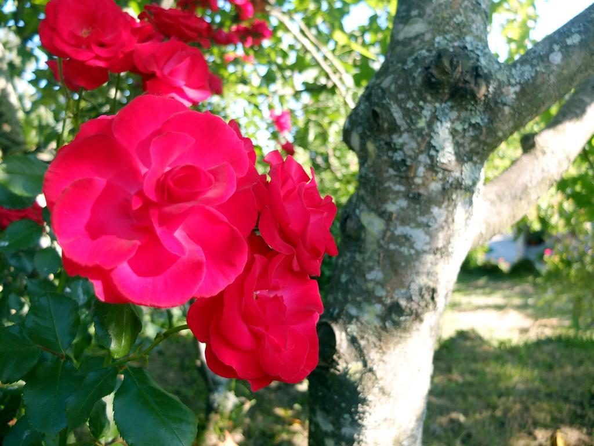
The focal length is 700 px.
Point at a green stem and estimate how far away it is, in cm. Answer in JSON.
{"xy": [68, 104], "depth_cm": 42.1}
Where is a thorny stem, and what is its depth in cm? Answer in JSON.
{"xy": [152, 345], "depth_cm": 33.6}
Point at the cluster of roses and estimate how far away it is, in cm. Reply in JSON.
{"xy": [198, 232], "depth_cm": 27.2}
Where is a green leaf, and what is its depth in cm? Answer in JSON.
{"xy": [50, 395], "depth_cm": 34.2}
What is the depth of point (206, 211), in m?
0.270
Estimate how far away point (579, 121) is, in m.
0.591
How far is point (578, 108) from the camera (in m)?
0.604
